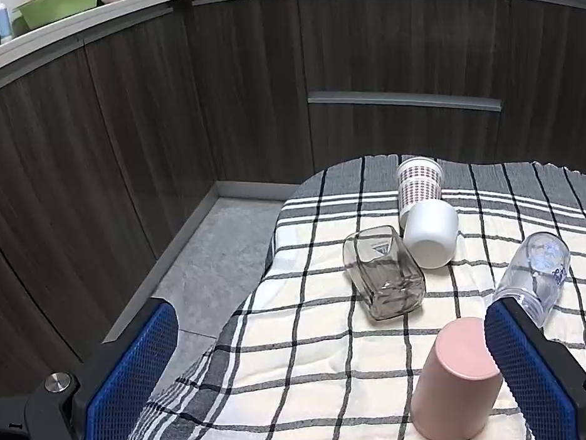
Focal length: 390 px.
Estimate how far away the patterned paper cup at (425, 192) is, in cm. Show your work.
Real size ~ 5.9 cm
Endpoints: (398, 194), (440, 191)
Apparent size = sqrt((440 - 398)**2 + (194 - 191)**2) = 42 px
Depth = focal length * real size / apparent size = 390 * 5.9 / 42 = 54.8 cm
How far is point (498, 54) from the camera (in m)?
0.955
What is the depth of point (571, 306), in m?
0.380
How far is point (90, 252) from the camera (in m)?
0.776
